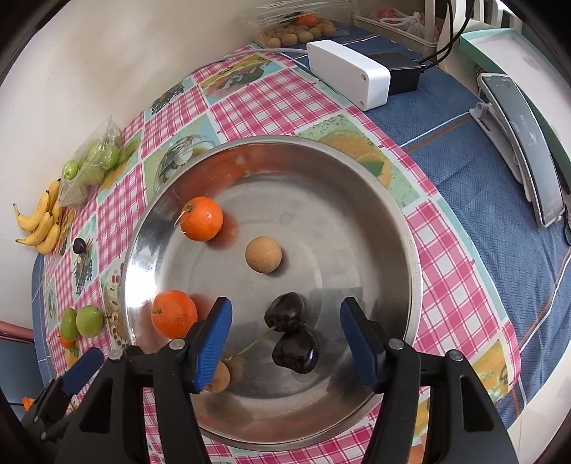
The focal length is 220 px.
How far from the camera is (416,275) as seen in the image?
0.10m

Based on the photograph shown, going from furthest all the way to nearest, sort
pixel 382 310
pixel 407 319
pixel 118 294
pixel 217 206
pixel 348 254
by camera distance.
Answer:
pixel 118 294, pixel 217 206, pixel 348 254, pixel 382 310, pixel 407 319

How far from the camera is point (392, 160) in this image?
6.38 inches

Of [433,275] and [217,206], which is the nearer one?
[433,275]

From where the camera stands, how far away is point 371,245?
0.14m

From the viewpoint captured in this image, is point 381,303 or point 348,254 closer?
point 381,303

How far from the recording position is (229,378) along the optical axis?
0.14 metres

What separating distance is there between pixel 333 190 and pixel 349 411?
0.15 meters

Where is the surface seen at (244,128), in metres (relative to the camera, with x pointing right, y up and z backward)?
(-0.044, 0.129, -0.216)

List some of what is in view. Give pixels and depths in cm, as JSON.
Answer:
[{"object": "steel bowl", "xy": [357, 171], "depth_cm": 13.2}, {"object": "small brown fruit", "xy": [220, 378], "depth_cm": 13.4}]

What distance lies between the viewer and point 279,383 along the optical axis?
138 millimetres

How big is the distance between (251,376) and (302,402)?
0.145 ft

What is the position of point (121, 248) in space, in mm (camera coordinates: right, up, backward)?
(-205, -5, -222)

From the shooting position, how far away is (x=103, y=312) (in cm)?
20.9

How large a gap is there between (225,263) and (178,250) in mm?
55

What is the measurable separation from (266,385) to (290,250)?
0.11 m

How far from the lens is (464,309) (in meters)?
0.12

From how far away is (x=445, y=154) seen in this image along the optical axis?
0.493 feet
